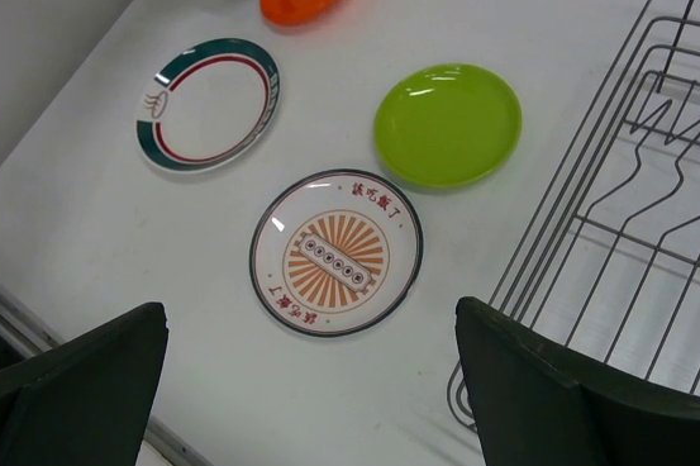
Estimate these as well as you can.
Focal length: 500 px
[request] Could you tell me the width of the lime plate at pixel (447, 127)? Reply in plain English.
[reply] It's about 151 millimetres across.
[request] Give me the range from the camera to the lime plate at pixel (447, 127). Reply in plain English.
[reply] Close to 530 millimetres.
